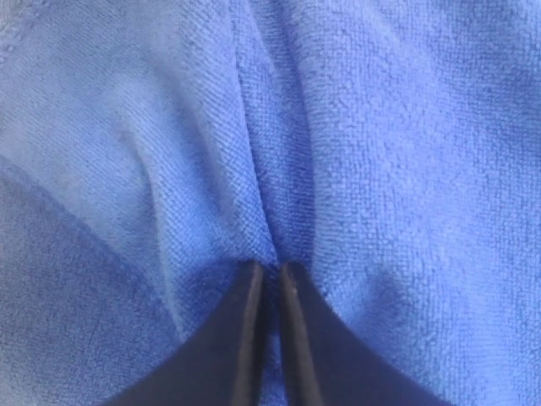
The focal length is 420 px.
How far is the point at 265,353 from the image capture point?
0.110 m

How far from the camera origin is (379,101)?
0.112 meters

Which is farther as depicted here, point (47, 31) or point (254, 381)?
point (47, 31)

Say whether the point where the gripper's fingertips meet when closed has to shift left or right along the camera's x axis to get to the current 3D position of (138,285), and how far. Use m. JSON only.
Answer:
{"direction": "left", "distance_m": 0.044}

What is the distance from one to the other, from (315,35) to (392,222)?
5.4cm

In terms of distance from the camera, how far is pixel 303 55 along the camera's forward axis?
0.381 ft

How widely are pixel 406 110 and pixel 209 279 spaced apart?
0.241 feet

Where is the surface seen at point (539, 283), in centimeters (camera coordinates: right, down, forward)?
(7.2, 2.5, 11.2)

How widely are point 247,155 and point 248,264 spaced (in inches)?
1.23

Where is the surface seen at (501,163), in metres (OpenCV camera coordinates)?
(0.063, -0.007, 0.113)

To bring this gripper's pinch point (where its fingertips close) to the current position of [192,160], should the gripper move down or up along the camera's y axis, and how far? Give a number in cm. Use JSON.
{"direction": "up", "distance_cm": 4.2}

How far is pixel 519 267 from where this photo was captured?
0.114 metres

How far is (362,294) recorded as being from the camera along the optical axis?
11.4 cm

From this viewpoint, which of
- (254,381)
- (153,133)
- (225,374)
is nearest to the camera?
(225,374)

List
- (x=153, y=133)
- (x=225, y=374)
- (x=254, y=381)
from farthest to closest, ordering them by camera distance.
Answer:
1. (x=153, y=133)
2. (x=254, y=381)
3. (x=225, y=374)

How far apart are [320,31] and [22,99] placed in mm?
98

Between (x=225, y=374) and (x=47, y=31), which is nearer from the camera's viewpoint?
(x=225, y=374)

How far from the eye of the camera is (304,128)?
0.121 metres

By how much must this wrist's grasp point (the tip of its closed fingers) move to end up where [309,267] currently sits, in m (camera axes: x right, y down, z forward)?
(0.010, -0.011, 0.001)

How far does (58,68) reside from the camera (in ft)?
0.447

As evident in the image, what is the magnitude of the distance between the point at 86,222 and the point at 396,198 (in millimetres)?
97

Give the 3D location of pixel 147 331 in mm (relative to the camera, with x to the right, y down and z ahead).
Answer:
(-38, 45, 132)

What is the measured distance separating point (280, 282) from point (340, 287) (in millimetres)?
17

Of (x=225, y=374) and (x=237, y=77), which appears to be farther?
(x=237, y=77)

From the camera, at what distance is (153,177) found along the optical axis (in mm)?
124

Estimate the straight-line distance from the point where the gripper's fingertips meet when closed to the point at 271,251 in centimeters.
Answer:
1.5

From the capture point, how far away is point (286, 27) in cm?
11.9
